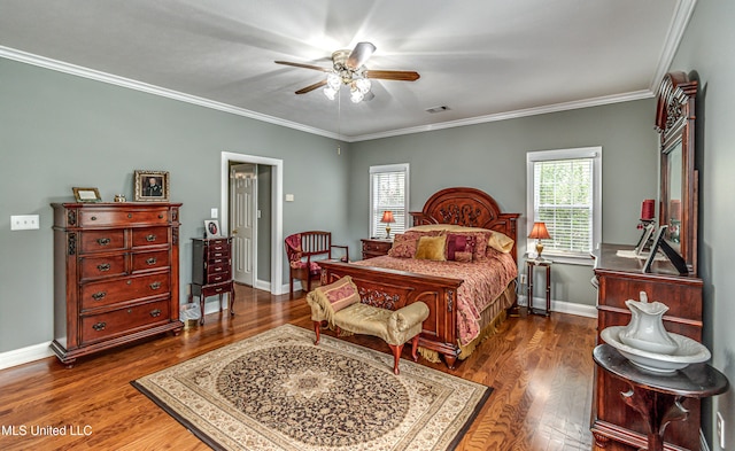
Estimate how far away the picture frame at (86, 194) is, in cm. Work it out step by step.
Edge pixels: (73, 194), (100, 194)
Physical size: about 26.5 cm
Size in pixels = 100 - 73 = 27 px
Focal length: about 340 px
Distance = focal length * physical size / size in pixels = 340 * 26.5 / 27 = 333.7 cm
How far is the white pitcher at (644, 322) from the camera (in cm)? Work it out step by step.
Edge pixels: (644, 291), (644, 351)
Physical size: about 27.9 cm
Size in pixels = 351 - 291 = 60 px
Distance = focal length * physical size / size in pixels = 340 * 27.9 / 60 = 158.1 cm
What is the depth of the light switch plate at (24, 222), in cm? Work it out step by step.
Edge pixels: (9, 223), (39, 221)
Physical size: about 27.0 cm
Size in pixels = sqrt((39 - 9)^2 + (223 - 221)^2) = 30 px
Distance = focal length * physical size / size in pixels = 340 * 27.0 / 30 = 306.0 cm
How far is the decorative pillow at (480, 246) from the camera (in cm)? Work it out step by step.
Edge pixels: (480, 231), (480, 260)
Physical size: about 37.0 cm
Size in pixels = 260 - 231 = 29 px
Distance = focal length * physical size / size in pixels = 340 * 37.0 / 29 = 433.8 cm
